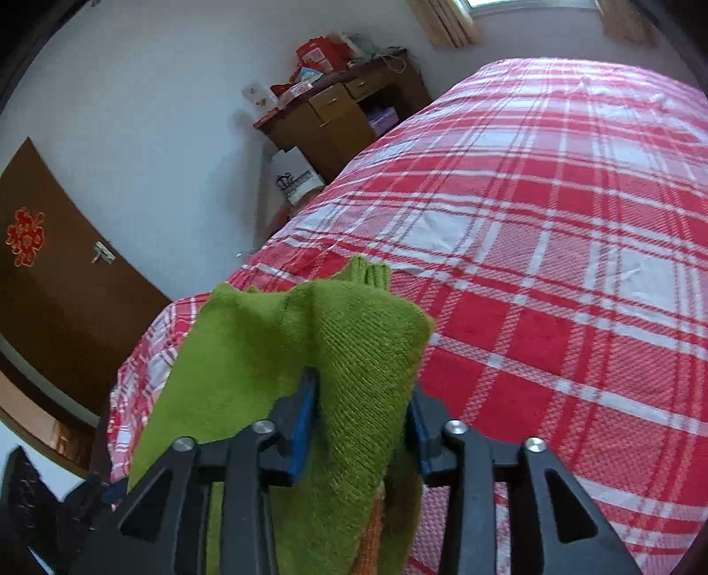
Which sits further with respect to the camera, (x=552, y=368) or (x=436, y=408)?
(x=552, y=368)

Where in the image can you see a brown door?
[53,274]

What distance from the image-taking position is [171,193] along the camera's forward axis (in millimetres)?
1265

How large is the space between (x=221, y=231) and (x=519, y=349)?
5.863 feet

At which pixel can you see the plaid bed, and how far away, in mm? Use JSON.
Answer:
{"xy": [553, 266], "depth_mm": 132}

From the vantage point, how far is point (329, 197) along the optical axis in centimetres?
35.9

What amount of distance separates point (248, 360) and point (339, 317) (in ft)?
0.290

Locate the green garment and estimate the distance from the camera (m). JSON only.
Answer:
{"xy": [354, 332], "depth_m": 0.094}

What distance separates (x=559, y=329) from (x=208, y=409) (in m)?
0.209

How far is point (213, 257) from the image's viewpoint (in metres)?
1.560

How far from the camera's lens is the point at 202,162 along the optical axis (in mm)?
1329

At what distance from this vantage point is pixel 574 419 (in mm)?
85

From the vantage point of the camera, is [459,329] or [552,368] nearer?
[552,368]

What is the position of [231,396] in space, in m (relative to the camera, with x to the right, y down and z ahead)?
(-0.077, 0.056, 0.148)

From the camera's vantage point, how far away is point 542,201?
0.527 ft

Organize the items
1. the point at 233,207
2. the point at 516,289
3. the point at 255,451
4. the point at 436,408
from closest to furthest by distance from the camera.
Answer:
the point at 255,451
the point at 436,408
the point at 516,289
the point at 233,207

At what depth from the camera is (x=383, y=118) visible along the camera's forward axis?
1.482 meters

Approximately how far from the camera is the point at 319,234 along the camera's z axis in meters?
0.275

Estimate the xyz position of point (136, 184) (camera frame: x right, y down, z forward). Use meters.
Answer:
(-1.297, -0.708, 1.089)

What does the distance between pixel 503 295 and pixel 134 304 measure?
169.0cm
